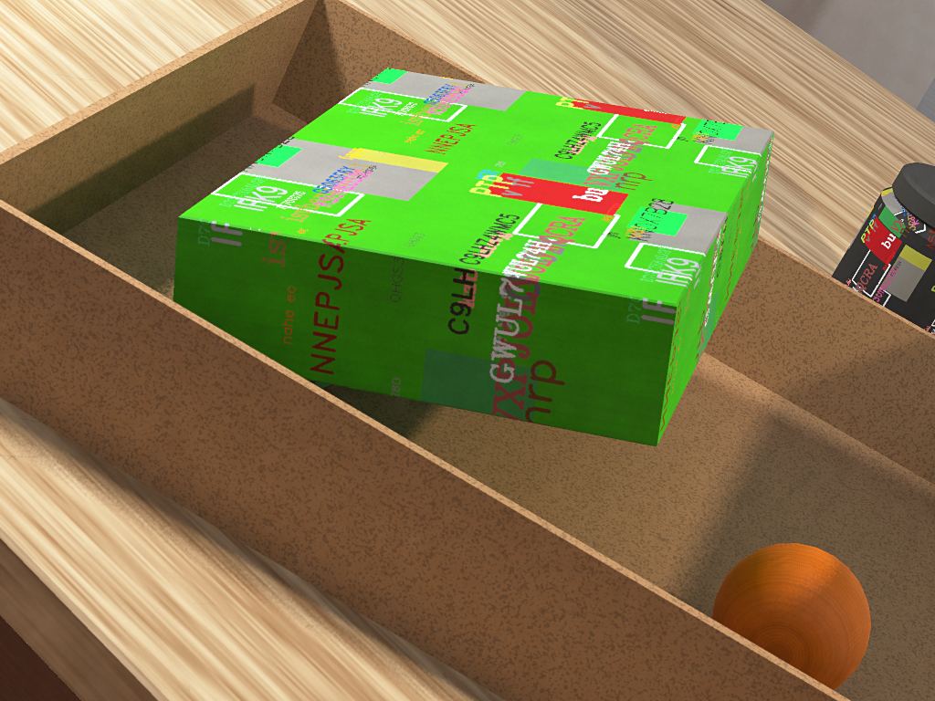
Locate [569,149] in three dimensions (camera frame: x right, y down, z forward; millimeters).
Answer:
(47, -93, 1062)

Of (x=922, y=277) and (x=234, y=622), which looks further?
(x=922, y=277)

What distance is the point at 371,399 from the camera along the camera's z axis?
104.5cm

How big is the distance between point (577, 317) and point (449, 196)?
4.58 inches

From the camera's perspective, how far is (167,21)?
4.324 ft

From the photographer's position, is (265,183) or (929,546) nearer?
(265,183)

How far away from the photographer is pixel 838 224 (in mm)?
1527

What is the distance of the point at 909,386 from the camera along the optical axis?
4.008ft

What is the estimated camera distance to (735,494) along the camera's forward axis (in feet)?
3.69

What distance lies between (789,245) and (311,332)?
23.96 inches

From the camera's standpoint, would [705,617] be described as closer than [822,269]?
Yes

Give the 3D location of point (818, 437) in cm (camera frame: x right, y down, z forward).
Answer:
(18.7, 4.6, 122.2)

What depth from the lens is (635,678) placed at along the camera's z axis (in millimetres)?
877

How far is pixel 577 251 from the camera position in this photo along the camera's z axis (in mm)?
916

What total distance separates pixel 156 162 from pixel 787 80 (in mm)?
743

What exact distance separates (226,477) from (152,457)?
1.25 inches

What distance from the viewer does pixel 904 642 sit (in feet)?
3.52
